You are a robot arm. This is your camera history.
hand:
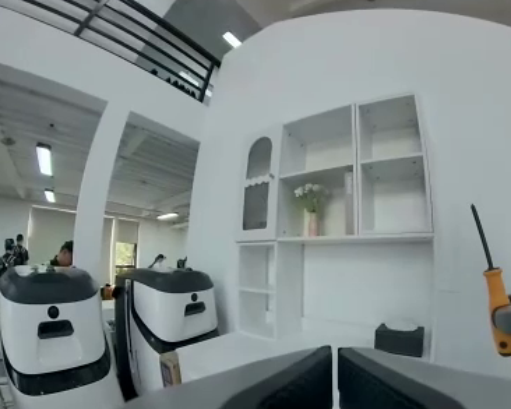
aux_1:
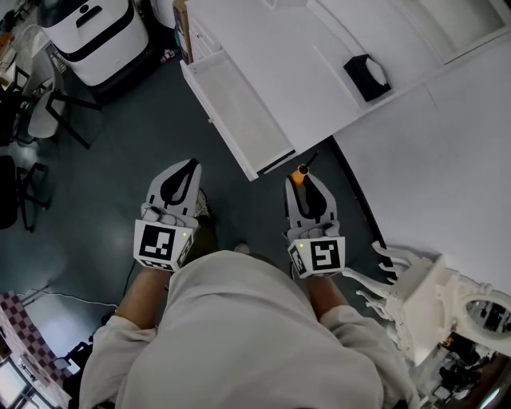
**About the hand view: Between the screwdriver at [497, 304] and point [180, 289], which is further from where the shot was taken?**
It would be point [180, 289].

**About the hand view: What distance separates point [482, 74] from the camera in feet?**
It's 2.1 ft away.

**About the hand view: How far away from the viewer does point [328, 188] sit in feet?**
Close to 3.5 ft.

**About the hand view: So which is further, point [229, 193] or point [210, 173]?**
Point [210, 173] is the more distant one.

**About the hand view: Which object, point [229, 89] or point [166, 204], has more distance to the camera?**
Point [166, 204].

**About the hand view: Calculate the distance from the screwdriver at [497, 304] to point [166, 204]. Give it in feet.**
~19.3 ft

